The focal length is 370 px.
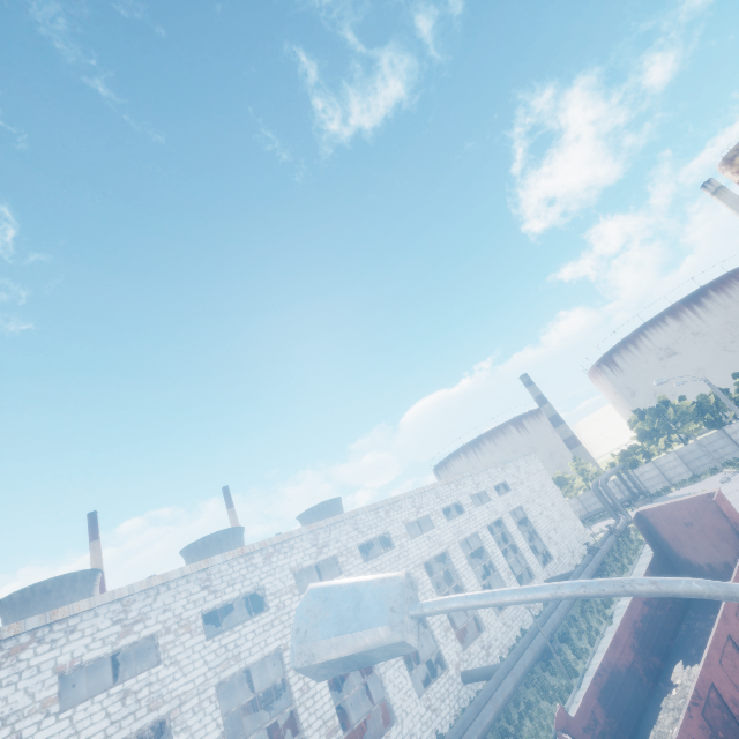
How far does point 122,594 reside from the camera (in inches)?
543

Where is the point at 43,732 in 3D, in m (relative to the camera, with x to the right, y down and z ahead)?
(-9.72, 10.83, 11.02)

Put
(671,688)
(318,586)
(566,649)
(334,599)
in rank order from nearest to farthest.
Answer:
(334,599), (318,586), (671,688), (566,649)

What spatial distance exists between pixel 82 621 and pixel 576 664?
2158 centimetres

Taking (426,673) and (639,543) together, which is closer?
(426,673)

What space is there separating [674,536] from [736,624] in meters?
3.36

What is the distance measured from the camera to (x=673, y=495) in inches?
1719

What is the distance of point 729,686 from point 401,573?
10.3m

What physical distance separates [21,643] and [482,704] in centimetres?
1790

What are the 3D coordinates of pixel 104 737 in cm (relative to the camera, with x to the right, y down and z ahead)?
(-836, 1160, 1166)

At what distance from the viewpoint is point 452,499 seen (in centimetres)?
2977

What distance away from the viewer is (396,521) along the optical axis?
24.7 metres

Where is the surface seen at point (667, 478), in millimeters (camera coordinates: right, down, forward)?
(40214, 14701, 49781)

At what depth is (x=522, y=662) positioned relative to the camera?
715 inches

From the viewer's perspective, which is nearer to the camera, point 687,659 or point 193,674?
point 687,659

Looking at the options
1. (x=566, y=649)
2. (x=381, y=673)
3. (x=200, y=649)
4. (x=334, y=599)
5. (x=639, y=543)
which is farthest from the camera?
(x=639, y=543)

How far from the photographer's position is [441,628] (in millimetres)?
21703

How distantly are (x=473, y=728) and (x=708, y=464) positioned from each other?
50807 mm

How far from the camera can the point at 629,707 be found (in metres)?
9.62

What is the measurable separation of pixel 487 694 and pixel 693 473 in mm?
47367

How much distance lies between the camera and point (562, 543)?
36.2 m

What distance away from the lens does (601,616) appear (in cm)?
2177

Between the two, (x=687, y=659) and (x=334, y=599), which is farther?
(x=687, y=659)
